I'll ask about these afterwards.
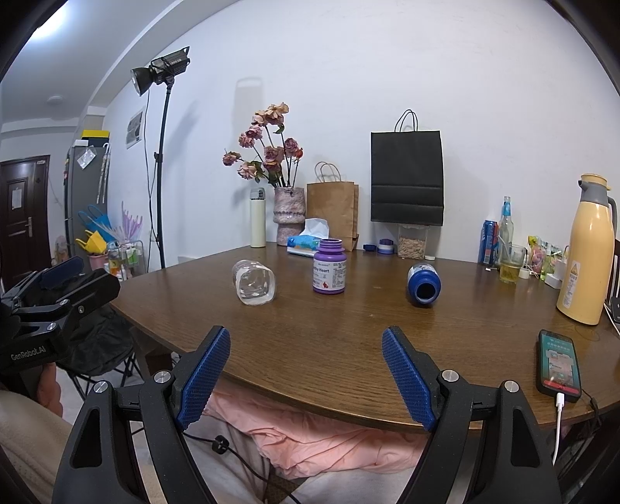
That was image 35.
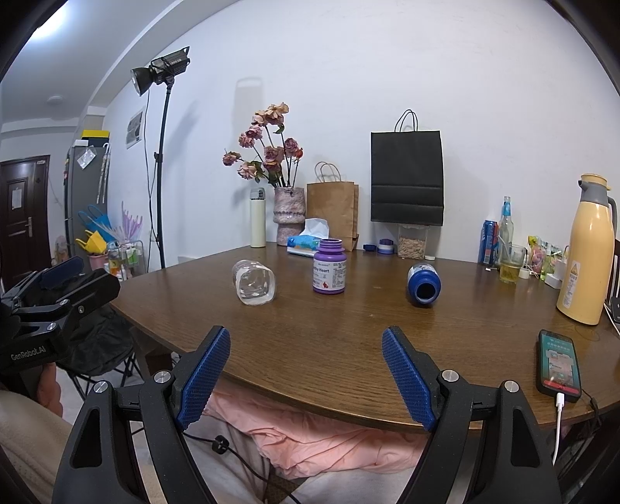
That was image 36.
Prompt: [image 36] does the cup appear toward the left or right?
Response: Right

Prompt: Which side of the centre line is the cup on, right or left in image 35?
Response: Right

